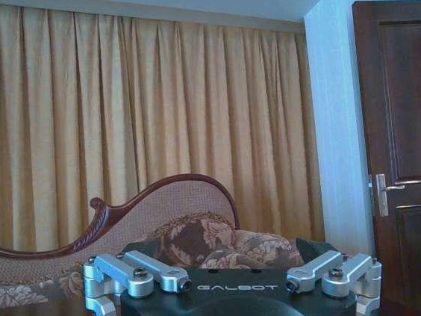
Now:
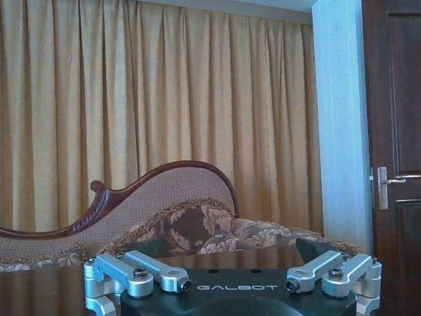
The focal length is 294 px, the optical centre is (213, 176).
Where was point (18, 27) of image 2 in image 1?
[15, 47]
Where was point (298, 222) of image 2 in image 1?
[300, 232]
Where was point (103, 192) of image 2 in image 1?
[103, 209]
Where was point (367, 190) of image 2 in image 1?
[367, 197]
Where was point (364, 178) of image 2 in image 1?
[363, 186]
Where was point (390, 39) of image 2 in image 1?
[382, 47]
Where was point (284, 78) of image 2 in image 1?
[280, 86]
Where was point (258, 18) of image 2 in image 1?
[252, 29]
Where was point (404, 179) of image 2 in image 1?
[403, 185]
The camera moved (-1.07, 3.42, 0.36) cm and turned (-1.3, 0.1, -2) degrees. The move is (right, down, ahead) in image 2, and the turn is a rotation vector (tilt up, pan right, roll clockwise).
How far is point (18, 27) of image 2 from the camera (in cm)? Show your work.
In image 1: (15, 47)
Lens distortion: small
Corrected for the turn = (15, 47) rotated by (1.3, -0.1, 2) degrees = (17, 32)
Parallax in y = 32 - 27 = 5 px, too small to triangulate
Estimated depth ≈ 198.7 cm
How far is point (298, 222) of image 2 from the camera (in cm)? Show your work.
In image 1: (300, 232)
Lens distortion: small
Corrected for the turn = (300, 232) rotated by (1.3, -0.1, 2) degrees = (297, 228)
Parallax in y = 228 - 222 = 6 px, too small to triangulate
Estimated depth ≈ 254.1 cm
